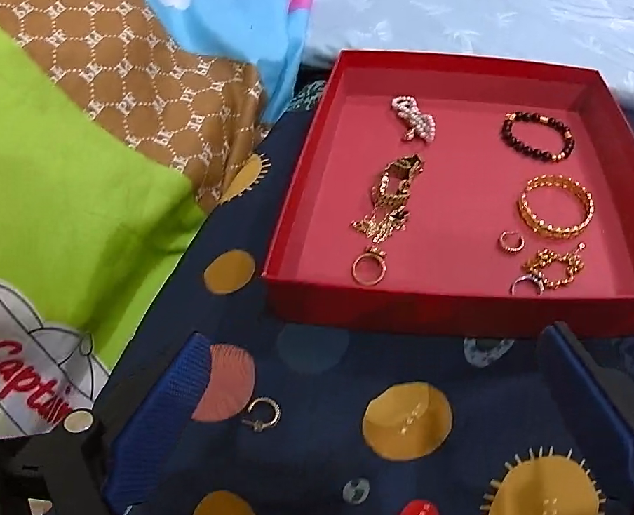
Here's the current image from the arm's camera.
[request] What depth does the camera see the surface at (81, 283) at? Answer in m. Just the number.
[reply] 0.23
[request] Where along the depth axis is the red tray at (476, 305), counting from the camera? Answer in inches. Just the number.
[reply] 8
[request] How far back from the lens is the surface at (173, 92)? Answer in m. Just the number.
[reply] 0.33
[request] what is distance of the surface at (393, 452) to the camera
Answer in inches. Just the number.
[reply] 8
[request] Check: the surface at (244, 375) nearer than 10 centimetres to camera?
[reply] no
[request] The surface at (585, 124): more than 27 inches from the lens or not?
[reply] no
